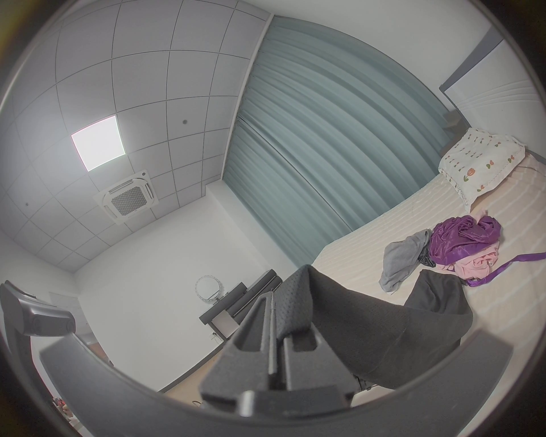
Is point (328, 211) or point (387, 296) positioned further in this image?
point (328, 211)

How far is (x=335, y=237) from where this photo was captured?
206.5 centimetres

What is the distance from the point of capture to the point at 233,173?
303.7 cm

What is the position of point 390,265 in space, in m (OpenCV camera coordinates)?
(0.493, 0.193, 0.500)

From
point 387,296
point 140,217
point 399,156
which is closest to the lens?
point 387,296

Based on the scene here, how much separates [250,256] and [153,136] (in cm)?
279.7

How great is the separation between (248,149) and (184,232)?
2.165 metres

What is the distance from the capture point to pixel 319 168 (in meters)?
1.738

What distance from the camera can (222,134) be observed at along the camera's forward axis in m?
2.359

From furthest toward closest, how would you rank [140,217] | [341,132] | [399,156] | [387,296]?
[140,217], [341,132], [399,156], [387,296]

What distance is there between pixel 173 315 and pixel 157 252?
1.268 metres

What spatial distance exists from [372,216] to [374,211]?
0.075 meters

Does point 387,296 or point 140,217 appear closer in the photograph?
point 387,296

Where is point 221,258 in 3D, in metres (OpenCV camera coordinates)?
(-1.067, 0.829, 2.945)

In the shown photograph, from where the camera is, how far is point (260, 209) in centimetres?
300.4

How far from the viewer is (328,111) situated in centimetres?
131.2

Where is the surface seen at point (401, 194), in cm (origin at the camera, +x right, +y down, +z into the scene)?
(133.7, -25.6, 121.4)

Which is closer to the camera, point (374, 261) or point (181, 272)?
point (374, 261)

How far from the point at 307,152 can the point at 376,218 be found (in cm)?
112.9

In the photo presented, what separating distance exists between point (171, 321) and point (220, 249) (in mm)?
1758

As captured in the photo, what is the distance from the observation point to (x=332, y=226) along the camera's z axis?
79.59 inches

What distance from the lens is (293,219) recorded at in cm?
249.9

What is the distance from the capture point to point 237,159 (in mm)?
2726
